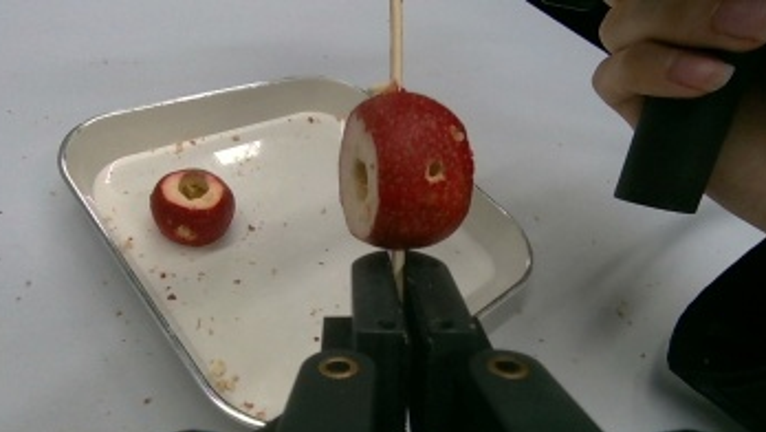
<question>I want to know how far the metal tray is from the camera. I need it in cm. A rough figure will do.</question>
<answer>Roughly 17 centimetres</answer>
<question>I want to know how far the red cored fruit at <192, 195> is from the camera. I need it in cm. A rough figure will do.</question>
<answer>Roughly 17 centimetres</answer>
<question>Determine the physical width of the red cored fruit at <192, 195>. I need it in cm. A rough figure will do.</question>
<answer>Roughly 3 centimetres</answer>
